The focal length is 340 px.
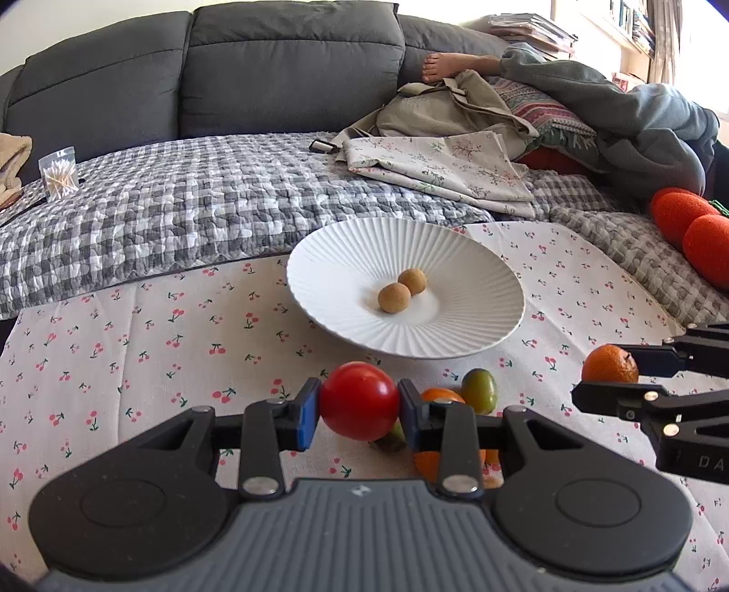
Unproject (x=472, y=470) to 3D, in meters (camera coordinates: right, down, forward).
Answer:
(0.025, 0.036, 0.065)

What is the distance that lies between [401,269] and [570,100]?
2.130ft

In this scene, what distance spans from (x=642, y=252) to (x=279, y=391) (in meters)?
0.525

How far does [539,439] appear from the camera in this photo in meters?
0.077

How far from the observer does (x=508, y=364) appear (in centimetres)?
26.9

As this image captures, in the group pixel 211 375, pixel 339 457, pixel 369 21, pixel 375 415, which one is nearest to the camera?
pixel 375 415

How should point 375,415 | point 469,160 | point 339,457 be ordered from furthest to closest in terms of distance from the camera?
point 469,160
point 339,457
point 375,415

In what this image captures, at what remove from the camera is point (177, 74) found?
2.053 feet

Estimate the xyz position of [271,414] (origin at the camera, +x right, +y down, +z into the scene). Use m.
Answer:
(-0.025, 0.031, 0.092)

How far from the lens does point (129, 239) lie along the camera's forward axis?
1.027ft

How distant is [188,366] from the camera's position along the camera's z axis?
0.798 ft

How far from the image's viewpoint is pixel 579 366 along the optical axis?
269 mm

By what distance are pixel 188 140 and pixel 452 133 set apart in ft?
1.949

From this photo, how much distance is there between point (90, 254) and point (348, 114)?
0.679m

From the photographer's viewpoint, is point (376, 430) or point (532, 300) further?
point (532, 300)

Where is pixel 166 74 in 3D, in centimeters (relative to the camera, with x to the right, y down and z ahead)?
(-48.5, -58.1, 60.0)

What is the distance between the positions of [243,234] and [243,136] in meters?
0.469

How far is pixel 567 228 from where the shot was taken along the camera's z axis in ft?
1.522

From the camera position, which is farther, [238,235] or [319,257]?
[238,235]

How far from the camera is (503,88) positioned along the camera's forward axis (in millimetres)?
628

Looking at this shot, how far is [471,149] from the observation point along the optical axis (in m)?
0.564

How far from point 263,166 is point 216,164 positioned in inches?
3.27

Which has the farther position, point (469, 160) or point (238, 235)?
point (469, 160)
